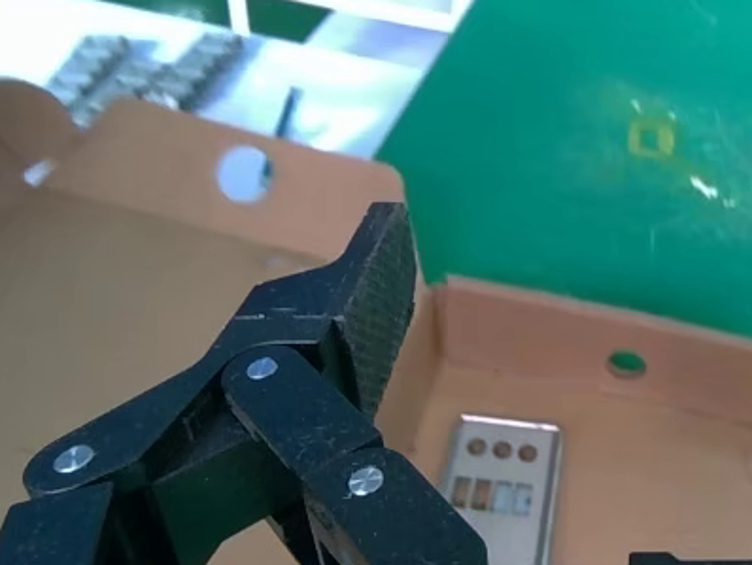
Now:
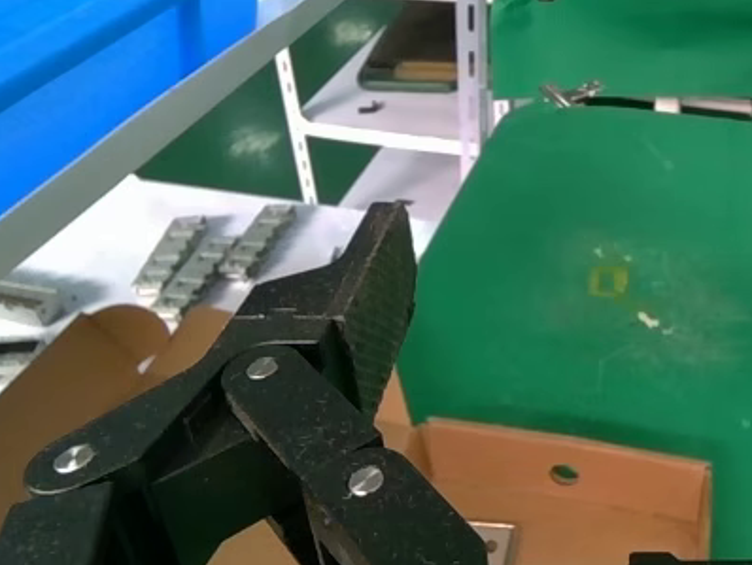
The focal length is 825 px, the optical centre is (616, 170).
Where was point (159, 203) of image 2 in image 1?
[66, 15]
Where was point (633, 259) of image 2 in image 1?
[680, 118]
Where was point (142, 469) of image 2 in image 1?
on the gripper
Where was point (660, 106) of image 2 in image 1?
out of view
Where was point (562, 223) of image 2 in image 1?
[590, 70]
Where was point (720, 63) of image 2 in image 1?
out of view
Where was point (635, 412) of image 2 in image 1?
[700, 296]
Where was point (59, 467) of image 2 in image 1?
on the gripper
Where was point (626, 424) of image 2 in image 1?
[689, 309]
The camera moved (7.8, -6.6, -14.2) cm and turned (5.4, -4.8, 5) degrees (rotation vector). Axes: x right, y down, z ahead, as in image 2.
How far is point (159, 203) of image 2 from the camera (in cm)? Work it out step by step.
In image 1: (66, 15)
Lens distortion: small
With the camera's turn undone = (66, 15) rotated by (-5.4, 4.8, -5) degrees = (158, 142)
Shift in y = 142 - 203 = -61 px
Pixels from centre = 142 - 170 = -28 px
Depth = (focal length * move down - pixels from centre * move ahead) / shift = (825 * (-6.6) - (-28) * (-14.2)) / (-61) = (-5445 - 397.6) / (-61) = -5842.6 / (-61) = 95.8 cm
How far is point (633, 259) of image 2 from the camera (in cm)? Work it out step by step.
In image 1: (680, 118)
Lens distortion: small
With the camera's turn undone = (680, 118) rotated by (-5.4, 4.8, -5) degrees = (749, 187)
Shift in x = 749 - 633 = 116 px
Pixels from centre = 749 - 616 = 133 px
Depth = (focal length * move right - pixels from centre * move ahead) / shift = (825 * 7.8 - 133 * (-14.2)) / 116 = (6435 - (-1888.6)) / 116 = 8323.6 / 116 = 71.8 cm
